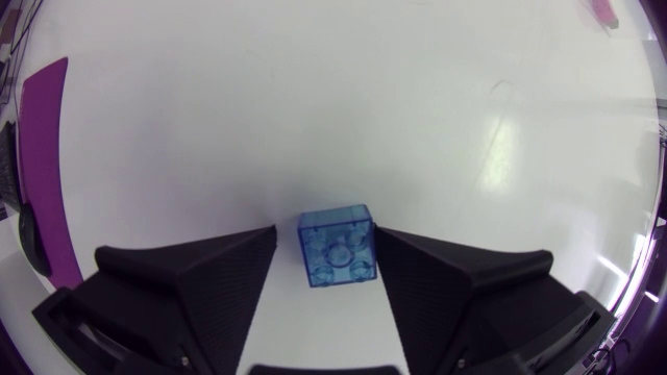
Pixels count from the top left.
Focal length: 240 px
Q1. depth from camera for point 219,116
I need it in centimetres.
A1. 10.8 cm

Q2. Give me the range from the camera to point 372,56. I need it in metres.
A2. 0.102 m

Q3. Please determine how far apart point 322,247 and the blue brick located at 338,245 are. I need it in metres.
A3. 0.007 m

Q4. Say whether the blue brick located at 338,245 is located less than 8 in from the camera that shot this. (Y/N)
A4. Y

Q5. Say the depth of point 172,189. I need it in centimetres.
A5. 11.5 cm

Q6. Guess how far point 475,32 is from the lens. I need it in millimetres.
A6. 97 mm

